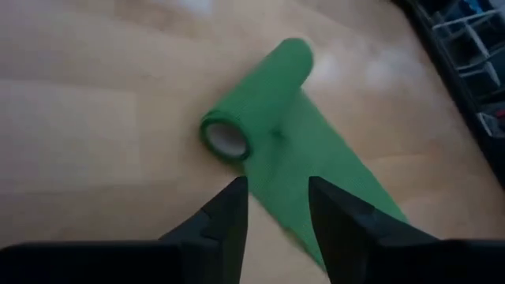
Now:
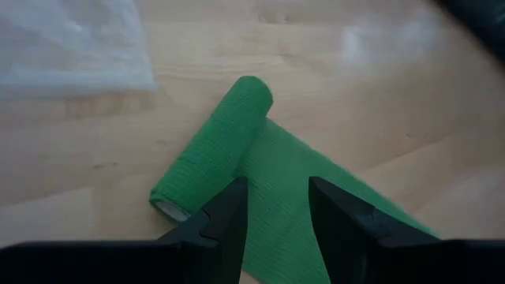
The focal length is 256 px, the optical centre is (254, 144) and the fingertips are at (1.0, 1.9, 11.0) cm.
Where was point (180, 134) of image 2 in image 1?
[223, 73]
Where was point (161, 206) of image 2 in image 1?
[211, 132]
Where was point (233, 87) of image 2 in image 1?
[281, 46]
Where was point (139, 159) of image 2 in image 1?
[183, 83]
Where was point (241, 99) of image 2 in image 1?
[288, 59]
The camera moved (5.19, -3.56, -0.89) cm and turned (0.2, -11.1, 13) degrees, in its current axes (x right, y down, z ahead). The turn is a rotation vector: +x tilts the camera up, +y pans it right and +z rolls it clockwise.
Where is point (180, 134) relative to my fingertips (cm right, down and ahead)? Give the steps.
In image 1: (223, 73)
Lens distortion: small
With the camera's turn undone = (223, 73) rotated by (-0.2, 11.1, -13) degrees = (257, 78)
Parallax in x = 257 - 180 = 77 px
Pixels from centre = 257 - 254 = 3 px
Depth = (focal length * move right - pixels from centre * move ahead) / parallax = (256 * 5.19 - 3 * (-0.89)) / 77 = (1328.64 - (-2.67)) / 77 = 1331.31 / 77 = 17.3 cm
Right of the camera = (x - centre x) * depth / focal length = (180 - 254) * 17.3 / 256 = -5.0 cm
Down from the camera = (y - centre y) * depth / focal length = (134 - 144) * 17.3 / 256 = -0.7 cm
From the fingertips = (right, down, depth) - fingertips = (-5.0, -0.7, 17.3) - (1.0, 1.9, 11.0) = (-6.0, -2.6, 6.3) cm
If I closed now, would that point be between the fingertips? no
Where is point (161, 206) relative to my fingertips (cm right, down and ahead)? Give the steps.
In image 1: (211, 132)
Lens distortion: small
With the camera's turn undone = (211, 132) rotated by (-0.2, 11.1, -13) degrees = (259, 137)
Parallax in x = 259 - 161 = 98 px
Pixels from centre = 259 - 254 = 5 px
Depth = (focal length * move right - pixels from centre * move ahead) / parallax = (256 * 5.19 - 5 * (-0.89)) / 98 = (1328.64 - (-4.45)) / 98 = 1333.09 / 98 = 13.6 cm
Right of the camera = (x - centre x) * depth / focal length = (161 - 254) * 13.6 / 256 = -4.9 cm
Down from the camera = (y - centre y) * depth / focal length = (206 - 144) * 13.6 / 256 = 3.3 cm
From the fingertips = (right, down, depth) - fingertips = (-4.9, 3.3, 13.6) - (1.0, 1.9, 11.0) = (-5.9, 1.4, 2.6) cm
If I closed now, would that point be between the fingertips? no
